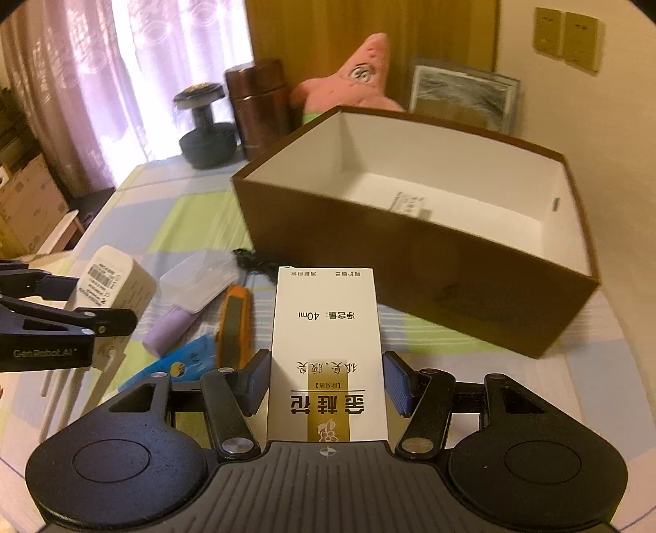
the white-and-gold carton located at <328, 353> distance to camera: 13.9 cm
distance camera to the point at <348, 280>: 16.2 cm
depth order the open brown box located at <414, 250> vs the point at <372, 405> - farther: the open brown box located at <414, 250>
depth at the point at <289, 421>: 12.1 cm
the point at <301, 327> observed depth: 14.6 cm
